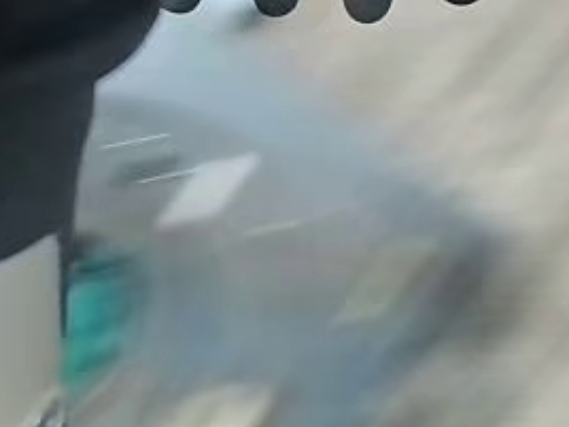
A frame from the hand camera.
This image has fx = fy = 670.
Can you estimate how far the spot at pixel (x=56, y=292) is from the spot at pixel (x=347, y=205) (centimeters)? roughly 33.1 centimeters
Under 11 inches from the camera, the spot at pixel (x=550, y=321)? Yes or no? no
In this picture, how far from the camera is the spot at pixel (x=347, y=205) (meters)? roughly 0.436 meters
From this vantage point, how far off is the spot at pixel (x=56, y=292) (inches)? roughly 4.5 inches
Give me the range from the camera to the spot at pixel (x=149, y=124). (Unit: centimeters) roughly 34.2 centimeters
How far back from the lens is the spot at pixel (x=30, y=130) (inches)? roughly 3.3 inches
